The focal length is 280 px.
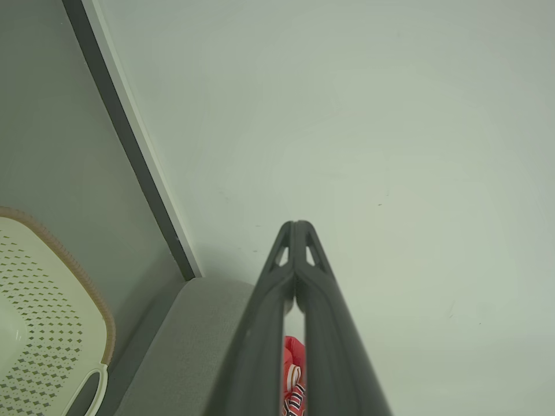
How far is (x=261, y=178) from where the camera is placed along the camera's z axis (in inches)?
25.32

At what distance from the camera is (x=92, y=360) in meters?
0.426

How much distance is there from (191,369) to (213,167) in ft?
1.407

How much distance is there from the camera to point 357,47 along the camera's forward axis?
0.482 m

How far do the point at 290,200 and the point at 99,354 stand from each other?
45.2cm

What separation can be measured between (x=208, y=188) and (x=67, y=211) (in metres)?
0.276

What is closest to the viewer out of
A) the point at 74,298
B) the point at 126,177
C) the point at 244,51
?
the point at 74,298

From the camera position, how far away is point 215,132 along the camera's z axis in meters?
0.606

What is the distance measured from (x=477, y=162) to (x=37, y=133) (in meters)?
0.784

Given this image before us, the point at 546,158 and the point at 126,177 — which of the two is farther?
the point at 126,177

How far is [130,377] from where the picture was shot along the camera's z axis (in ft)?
1.897

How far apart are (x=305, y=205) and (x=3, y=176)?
20.99 inches

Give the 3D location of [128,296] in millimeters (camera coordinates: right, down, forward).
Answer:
(-354, 211, 668)

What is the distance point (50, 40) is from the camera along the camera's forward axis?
1.694 feet

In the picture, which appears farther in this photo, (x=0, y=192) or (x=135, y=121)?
(x=135, y=121)

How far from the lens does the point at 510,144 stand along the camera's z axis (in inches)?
18.35

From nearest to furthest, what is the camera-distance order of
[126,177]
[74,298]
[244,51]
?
[74,298] → [244,51] → [126,177]

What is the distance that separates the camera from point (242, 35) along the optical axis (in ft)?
1.676

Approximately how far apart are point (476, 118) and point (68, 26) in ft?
2.543

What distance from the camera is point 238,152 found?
621 millimetres

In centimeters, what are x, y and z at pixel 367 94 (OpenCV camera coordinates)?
(16.2, -20.3, 49.5)

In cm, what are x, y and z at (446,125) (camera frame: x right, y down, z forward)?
(30.1, -14.7, 48.0)
